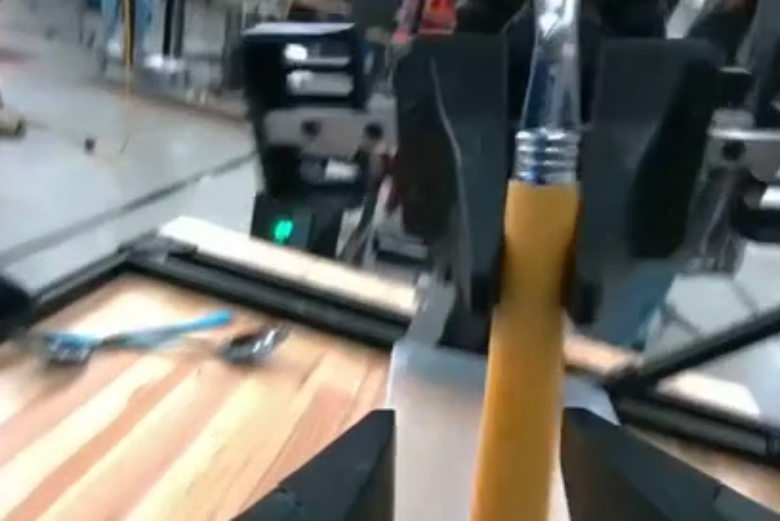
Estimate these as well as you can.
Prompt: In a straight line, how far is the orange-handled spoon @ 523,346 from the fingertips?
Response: My estimate: 0.024 metres.

